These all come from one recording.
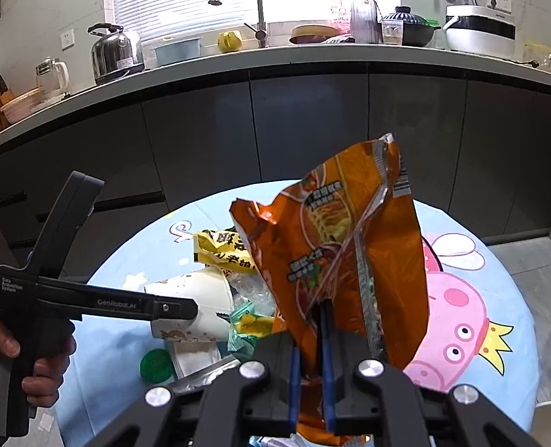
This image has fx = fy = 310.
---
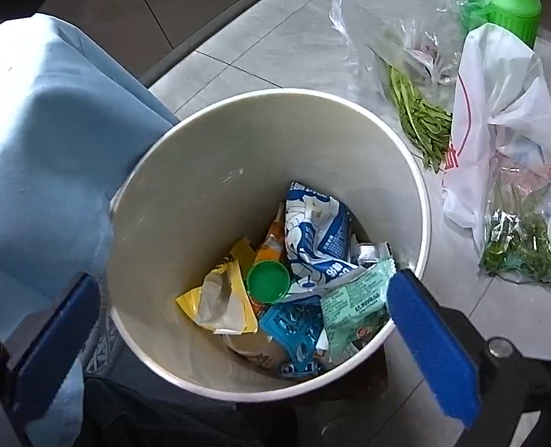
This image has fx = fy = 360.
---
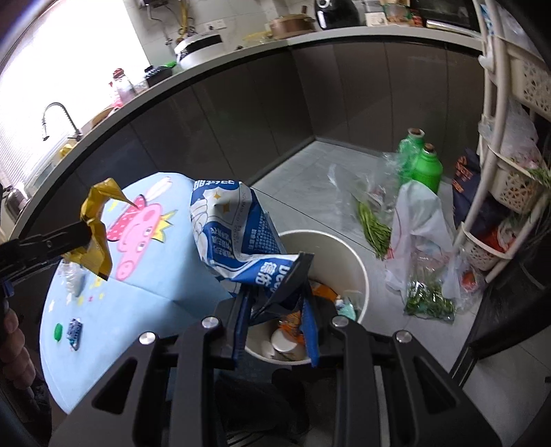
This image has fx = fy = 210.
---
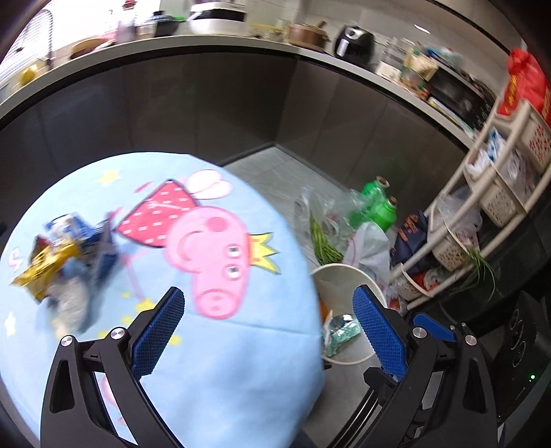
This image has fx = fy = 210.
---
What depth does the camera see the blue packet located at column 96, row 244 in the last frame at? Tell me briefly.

I'd say 7.0in.

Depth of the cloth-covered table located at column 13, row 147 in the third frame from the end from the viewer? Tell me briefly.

I'd say 5.6in.

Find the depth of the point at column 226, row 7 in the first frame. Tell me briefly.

Somewhere near 43.1in.

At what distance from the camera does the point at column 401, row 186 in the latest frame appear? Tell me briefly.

Roughly 41.1in.

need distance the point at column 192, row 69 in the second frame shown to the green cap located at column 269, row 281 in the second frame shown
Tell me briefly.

Roughly 37.2in.

